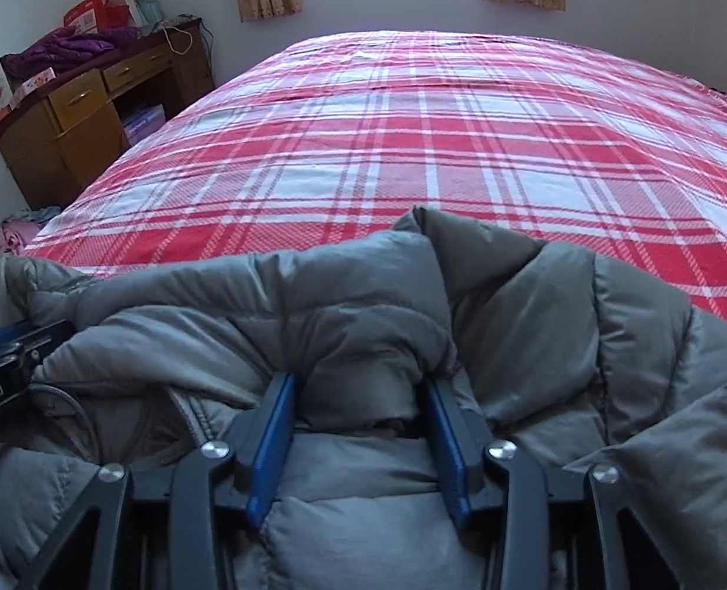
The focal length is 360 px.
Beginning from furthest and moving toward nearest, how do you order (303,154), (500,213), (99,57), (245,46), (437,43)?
1. (245,46)
2. (99,57)
3. (437,43)
4. (303,154)
5. (500,213)

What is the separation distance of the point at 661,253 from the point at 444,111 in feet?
0.76

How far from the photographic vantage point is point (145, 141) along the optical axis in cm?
39.1

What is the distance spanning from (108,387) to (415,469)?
0.11m

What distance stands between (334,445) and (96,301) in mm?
131

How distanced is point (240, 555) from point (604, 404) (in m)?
0.11

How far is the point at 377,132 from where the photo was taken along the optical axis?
0.28 metres

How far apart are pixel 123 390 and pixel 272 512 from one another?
0.248ft

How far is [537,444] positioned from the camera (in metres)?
0.09

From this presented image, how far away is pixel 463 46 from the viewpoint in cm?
59.3

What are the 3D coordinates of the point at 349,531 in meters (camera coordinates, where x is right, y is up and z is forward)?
(-0.003, -0.054, 0.070)

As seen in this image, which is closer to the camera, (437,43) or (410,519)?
(410,519)

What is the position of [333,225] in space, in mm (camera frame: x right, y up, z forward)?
(-16, 38, 194)

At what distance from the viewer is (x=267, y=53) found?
159.6 cm

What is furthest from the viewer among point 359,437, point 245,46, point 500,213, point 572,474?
point 245,46

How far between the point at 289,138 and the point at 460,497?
29.7cm

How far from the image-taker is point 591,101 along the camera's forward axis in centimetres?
33.0

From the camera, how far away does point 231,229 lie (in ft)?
0.66

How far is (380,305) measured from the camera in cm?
11.0

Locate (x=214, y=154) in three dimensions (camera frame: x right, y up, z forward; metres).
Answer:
(-0.135, 0.127, 0.288)

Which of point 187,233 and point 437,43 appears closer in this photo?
point 187,233

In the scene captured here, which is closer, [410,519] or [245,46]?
[410,519]

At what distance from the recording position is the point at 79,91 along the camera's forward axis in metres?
0.86
